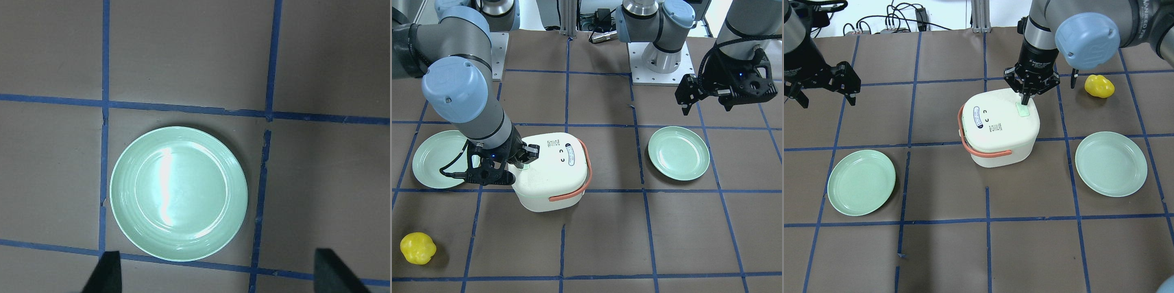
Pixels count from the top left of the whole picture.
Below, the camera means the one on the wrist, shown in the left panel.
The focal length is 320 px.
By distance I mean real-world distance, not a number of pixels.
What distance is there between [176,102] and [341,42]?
0.241 m

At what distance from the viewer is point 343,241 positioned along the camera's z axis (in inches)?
18.88

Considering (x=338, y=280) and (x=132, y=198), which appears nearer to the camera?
(x=338, y=280)

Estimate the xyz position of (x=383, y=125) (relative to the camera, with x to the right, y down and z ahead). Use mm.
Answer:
(265, -29, 447)

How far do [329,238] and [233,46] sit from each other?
0.317 metres

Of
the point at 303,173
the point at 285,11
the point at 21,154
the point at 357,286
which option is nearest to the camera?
the point at 357,286

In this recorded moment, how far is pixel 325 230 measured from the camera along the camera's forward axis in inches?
18.87

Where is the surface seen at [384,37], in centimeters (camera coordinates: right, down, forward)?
(25.6, -14.8, 42.9)

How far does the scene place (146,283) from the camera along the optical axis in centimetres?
51.8

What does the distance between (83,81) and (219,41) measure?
0.688 feet

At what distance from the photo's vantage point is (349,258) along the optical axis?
483mm

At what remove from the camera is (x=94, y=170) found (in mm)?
494

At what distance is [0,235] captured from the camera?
527 mm

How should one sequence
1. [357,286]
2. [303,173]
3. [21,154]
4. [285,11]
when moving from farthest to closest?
[21,154] > [303,173] > [285,11] > [357,286]

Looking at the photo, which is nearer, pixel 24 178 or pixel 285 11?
pixel 285 11

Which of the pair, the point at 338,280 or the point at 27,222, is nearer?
the point at 338,280

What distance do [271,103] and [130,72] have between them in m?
0.210

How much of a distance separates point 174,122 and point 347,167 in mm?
260

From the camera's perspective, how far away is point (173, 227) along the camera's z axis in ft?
1.616

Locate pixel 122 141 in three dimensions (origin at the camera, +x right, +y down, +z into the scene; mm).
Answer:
(-111, -7, 483)

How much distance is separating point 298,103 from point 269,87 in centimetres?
4.7

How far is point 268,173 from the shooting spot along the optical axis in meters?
0.472

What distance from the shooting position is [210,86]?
459 millimetres
